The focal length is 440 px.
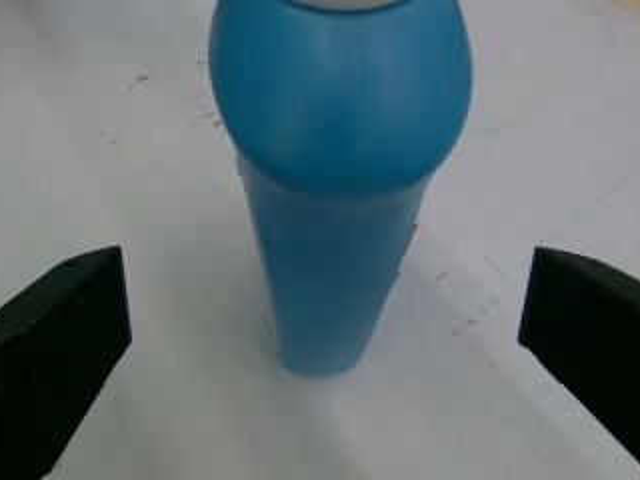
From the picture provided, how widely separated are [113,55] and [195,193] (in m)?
0.15

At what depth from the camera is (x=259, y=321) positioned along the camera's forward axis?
8.78 inches

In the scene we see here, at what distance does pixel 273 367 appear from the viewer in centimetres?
21.2

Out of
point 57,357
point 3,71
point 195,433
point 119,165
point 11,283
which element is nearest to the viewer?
point 57,357

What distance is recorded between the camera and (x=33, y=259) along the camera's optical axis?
0.769 ft

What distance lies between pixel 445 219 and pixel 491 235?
1.03 inches

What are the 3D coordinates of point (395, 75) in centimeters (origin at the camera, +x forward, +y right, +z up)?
(7.2, 1.2, 2.7)

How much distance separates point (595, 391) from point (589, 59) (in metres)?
0.32

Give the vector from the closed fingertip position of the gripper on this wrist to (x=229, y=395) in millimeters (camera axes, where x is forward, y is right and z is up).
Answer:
(92, -43, -68)

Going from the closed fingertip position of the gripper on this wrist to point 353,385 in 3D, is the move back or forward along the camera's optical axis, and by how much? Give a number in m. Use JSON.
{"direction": "forward", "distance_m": 0.097}

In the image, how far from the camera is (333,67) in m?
0.07

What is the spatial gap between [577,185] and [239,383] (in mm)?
227

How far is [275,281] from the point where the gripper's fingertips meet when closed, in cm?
1.7

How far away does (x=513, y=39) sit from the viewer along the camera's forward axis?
0.34 meters

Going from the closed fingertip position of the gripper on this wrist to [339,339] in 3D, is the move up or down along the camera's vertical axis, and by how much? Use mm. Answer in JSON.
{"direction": "down", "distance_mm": 28}

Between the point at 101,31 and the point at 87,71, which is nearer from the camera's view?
the point at 87,71

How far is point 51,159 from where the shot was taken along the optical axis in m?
0.27

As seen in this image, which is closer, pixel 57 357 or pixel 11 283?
pixel 57 357

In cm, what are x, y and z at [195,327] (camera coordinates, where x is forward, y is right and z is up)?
(22.0, -6.5, -4.5)

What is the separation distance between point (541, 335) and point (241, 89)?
8.0cm

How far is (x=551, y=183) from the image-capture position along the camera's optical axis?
27.3 centimetres

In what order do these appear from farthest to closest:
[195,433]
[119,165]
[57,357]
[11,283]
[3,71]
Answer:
[3,71]
[119,165]
[11,283]
[195,433]
[57,357]

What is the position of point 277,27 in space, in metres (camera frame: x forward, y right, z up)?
(0.069, -0.007, 0.034)

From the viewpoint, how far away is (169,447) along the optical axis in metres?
0.19

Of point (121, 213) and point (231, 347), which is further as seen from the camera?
point (121, 213)

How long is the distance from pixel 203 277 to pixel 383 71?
18.5 centimetres

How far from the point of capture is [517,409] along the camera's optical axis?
0.682 feet
